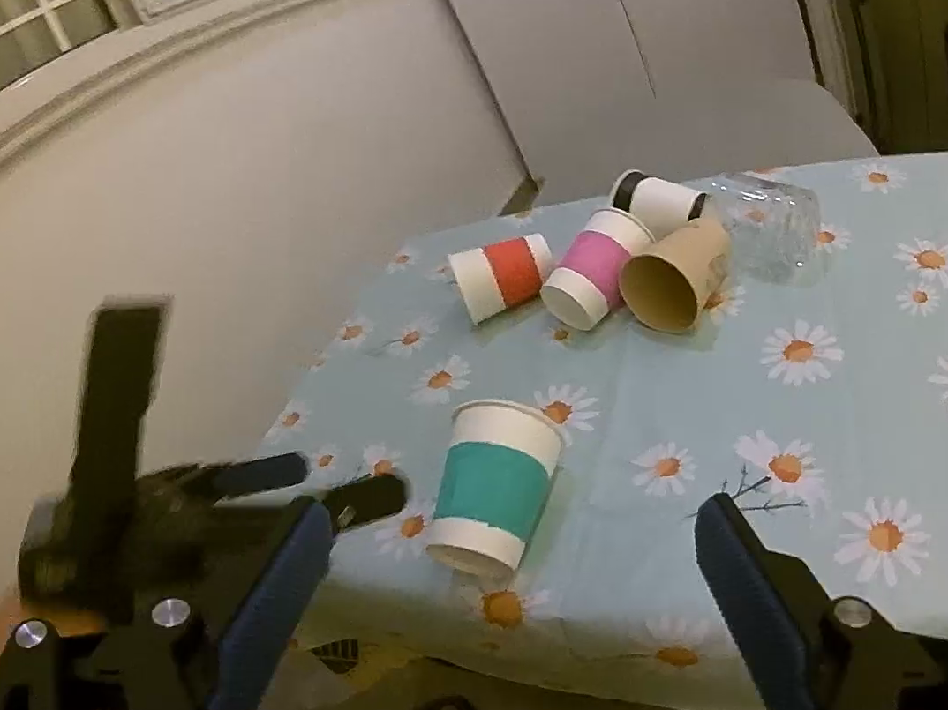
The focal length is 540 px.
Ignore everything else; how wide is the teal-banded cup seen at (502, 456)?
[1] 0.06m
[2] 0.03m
[1]
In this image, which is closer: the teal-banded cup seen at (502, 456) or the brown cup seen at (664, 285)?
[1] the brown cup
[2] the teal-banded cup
[2]
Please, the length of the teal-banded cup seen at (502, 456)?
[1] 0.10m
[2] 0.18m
[1]
